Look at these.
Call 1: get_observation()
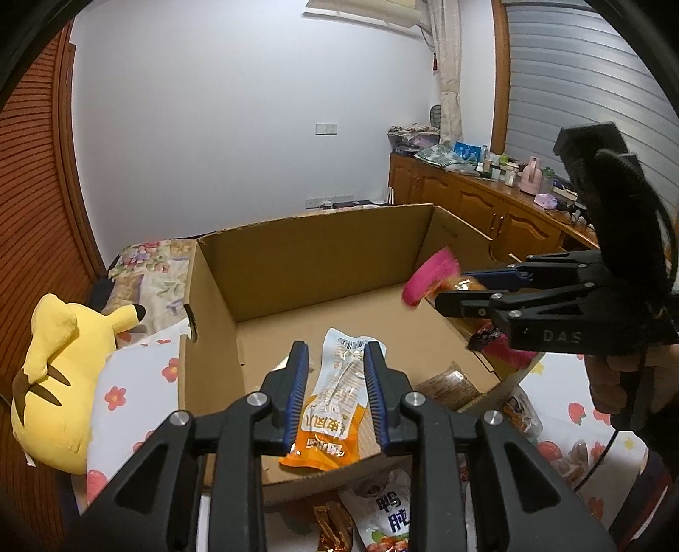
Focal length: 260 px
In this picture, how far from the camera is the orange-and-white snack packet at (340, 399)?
Maybe 220 millimetres.

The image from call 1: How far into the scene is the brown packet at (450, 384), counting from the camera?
It's about 226 millimetres away.

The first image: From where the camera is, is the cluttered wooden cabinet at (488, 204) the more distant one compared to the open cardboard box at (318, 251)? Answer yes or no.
Yes.

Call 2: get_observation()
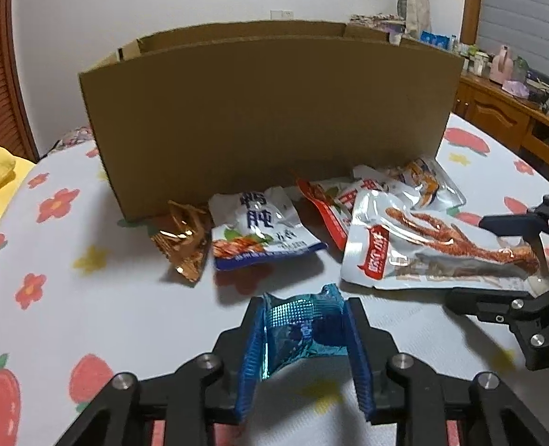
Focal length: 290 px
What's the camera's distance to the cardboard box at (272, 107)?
Roughly 186 millimetres.

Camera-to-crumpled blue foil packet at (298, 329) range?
About 107 millimetres.

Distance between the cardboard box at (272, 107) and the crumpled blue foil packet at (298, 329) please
Roughly 143 millimetres.

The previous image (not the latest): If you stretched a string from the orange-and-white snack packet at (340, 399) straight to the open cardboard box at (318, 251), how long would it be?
Close to 169 millimetres.

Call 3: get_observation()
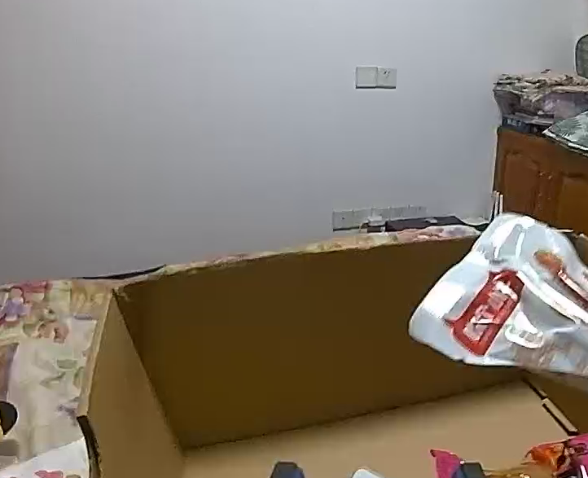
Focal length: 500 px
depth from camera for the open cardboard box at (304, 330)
297 millimetres or so.

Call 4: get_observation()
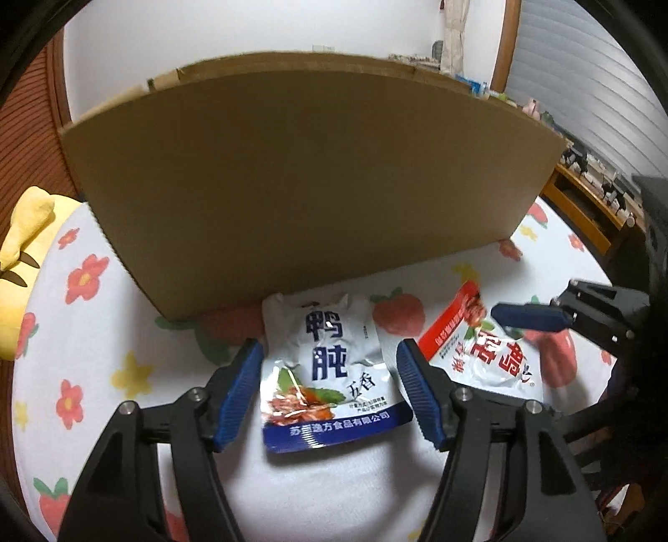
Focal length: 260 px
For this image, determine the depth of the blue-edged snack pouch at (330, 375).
About 109 millimetres from the camera.

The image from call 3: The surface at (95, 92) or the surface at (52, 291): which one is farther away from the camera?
The farther one is the surface at (95, 92).

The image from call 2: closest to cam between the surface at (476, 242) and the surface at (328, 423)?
That would be the surface at (328, 423).

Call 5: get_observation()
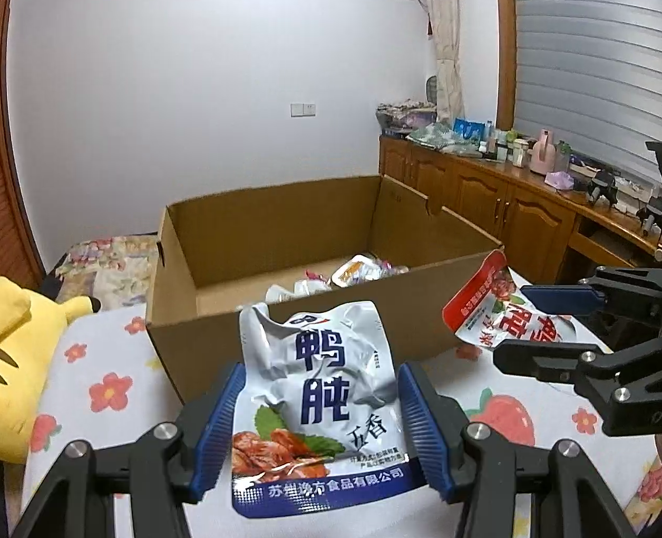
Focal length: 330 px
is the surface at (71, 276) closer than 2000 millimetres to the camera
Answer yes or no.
Yes.

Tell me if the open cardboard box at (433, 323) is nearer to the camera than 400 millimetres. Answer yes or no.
Yes.

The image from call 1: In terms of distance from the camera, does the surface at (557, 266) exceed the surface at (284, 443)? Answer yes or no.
Yes.

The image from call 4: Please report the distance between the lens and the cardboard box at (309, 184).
Around 93 millimetres.

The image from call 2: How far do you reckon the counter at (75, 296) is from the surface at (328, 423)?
Best guess: 174 millimetres.

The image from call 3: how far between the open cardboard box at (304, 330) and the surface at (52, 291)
Straight line: 1051 millimetres.

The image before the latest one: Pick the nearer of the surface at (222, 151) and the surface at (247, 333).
That's the surface at (222, 151).

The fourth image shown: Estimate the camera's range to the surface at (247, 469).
It's about 90 millimetres away.

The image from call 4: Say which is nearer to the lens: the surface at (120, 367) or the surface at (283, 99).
The surface at (283, 99).

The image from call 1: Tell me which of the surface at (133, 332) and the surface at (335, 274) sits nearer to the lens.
It looks like the surface at (335, 274) is nearer.

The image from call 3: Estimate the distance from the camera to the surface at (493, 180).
2213 millimetres from the camera.

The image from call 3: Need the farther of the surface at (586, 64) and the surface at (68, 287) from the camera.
The surface at (586, 64) sits farther back.

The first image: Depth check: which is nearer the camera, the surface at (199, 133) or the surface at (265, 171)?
It's the surface at (199, 133).

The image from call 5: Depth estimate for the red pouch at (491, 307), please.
Depth: 162 millimetres.

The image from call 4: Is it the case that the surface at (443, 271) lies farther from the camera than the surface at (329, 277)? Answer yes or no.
Yes.

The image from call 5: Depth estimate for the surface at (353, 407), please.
Roughly 102 millimetres from the viewpoint.

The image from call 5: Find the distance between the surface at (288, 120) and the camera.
Approximately 1950 millimetres.

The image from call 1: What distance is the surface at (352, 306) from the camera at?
Close to 349 millimetres.

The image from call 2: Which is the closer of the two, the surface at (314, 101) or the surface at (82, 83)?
That would be the surface at (82, 83).

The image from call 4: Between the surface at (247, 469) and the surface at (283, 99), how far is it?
Roughly 148 millimetres.

